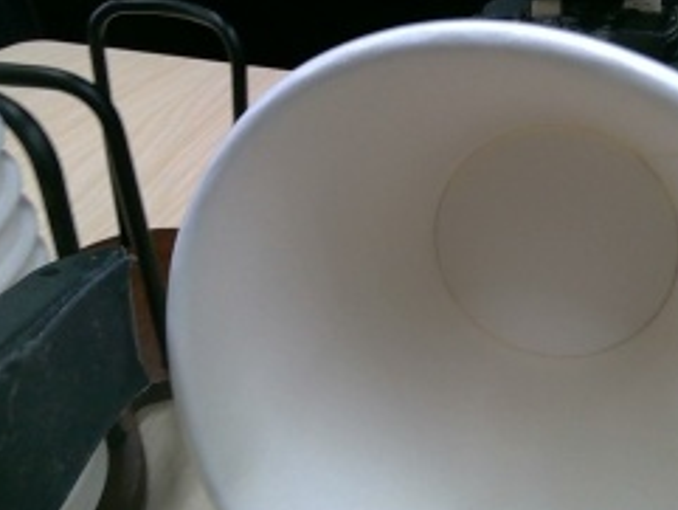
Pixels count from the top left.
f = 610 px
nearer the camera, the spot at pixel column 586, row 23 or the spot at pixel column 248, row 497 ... spot at pixel column 248, row 497
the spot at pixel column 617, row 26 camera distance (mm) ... 161
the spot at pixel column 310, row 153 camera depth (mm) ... 85
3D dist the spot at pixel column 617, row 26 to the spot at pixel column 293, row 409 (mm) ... 136
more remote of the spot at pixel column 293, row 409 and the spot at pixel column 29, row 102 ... spot at pixel column 29, row 102
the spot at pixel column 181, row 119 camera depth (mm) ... 460
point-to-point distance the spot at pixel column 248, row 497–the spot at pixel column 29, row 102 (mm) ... 475
